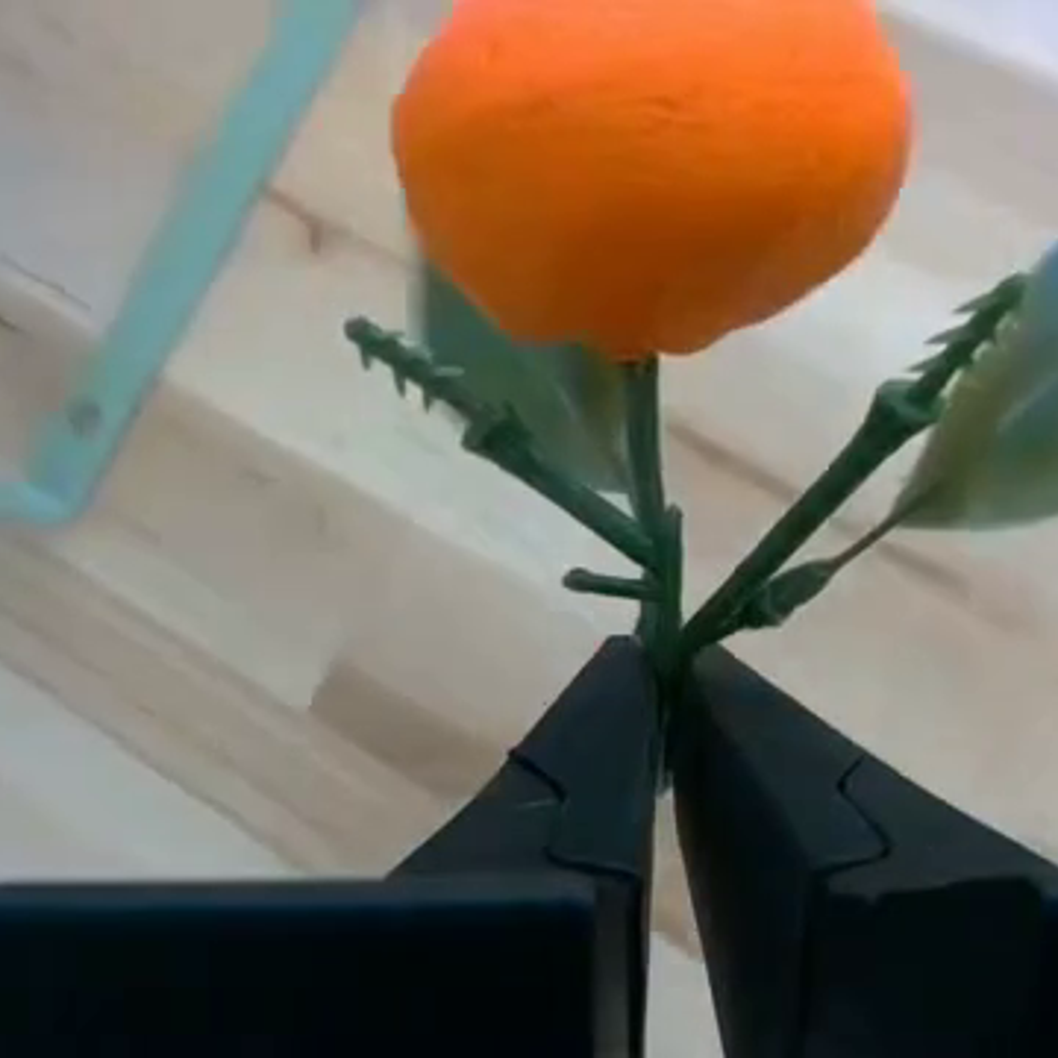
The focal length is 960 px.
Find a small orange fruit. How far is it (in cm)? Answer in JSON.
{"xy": [648, 145], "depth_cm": 6.6}
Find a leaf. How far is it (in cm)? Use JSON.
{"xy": [565, 407], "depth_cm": 10.0}
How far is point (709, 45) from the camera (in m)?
0.066
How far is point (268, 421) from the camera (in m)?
0.196
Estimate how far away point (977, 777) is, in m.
0.168
